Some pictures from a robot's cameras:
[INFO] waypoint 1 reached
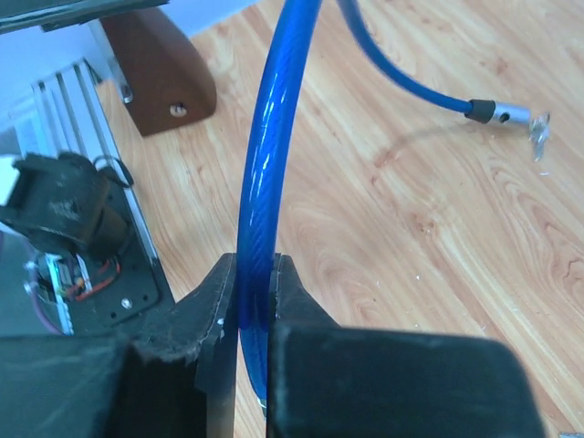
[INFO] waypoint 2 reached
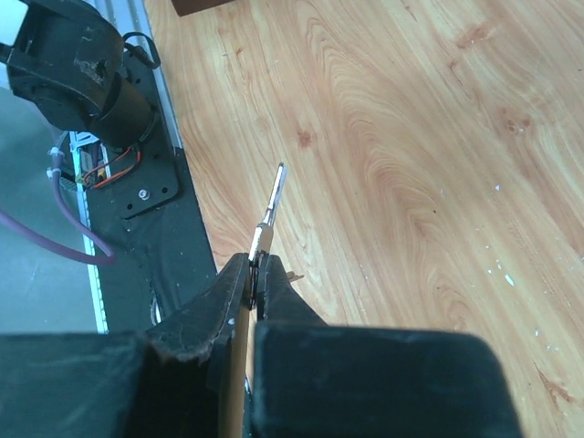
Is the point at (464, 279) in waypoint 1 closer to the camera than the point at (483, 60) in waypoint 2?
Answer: nope
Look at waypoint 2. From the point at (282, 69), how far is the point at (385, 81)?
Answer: 101 mm
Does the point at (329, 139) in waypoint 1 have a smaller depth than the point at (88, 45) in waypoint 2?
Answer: nope
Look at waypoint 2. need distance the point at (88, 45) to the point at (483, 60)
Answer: 321 mm
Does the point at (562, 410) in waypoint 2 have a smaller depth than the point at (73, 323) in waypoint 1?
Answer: yep
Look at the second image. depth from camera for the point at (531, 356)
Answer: 274 mm
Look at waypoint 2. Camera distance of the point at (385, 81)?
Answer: 356 mm
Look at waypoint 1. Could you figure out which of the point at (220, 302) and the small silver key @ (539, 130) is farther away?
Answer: the small silver key @ (539, 130)
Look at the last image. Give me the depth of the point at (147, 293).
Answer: 352 mm
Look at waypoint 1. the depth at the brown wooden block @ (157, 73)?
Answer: 427 mm
